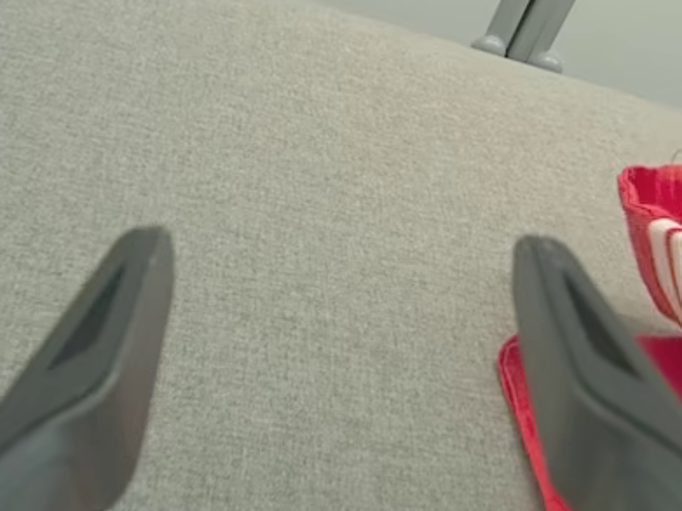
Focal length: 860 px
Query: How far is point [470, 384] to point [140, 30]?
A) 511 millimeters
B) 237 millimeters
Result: B
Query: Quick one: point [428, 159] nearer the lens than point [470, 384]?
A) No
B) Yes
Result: A
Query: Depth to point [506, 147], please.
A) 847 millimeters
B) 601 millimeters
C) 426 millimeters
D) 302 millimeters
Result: C
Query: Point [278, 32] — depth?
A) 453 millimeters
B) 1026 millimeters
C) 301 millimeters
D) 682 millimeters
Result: A
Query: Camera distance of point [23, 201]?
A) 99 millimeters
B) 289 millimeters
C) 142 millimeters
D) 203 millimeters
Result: B
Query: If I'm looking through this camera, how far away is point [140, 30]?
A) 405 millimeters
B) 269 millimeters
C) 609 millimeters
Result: A
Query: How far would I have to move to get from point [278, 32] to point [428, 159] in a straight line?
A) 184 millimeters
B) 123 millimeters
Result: B
